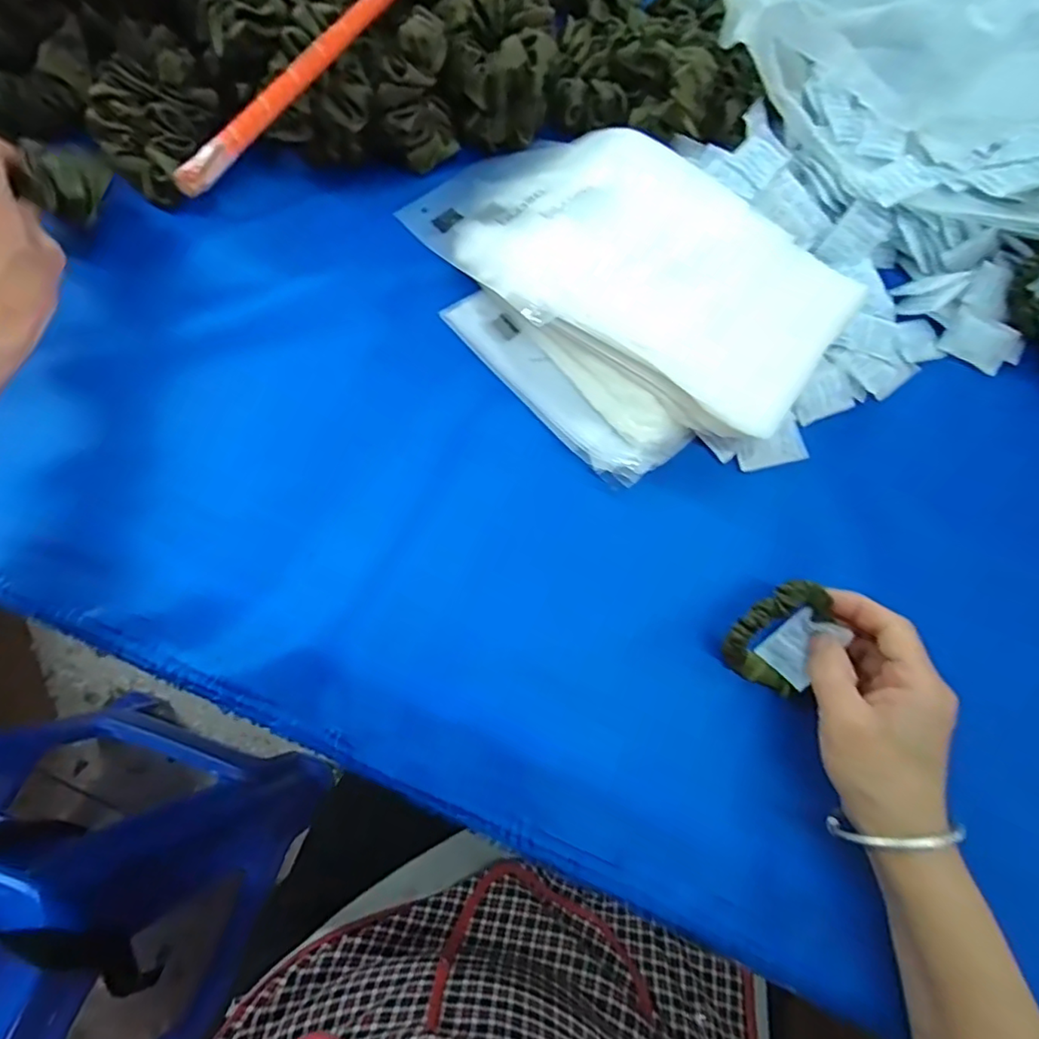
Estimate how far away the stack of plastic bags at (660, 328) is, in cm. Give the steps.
Edges: (442, 183), (779, 429)
True size ≈ 28.8 cm
Size in pixels = √((779 − 442)² + (429 − 183)²) = 417 px
Focal length ≈ 570 px
Depth = focal length × true size ÷ size in pixels = 570 × 28.8 ÷ 417 = 39.4 cm
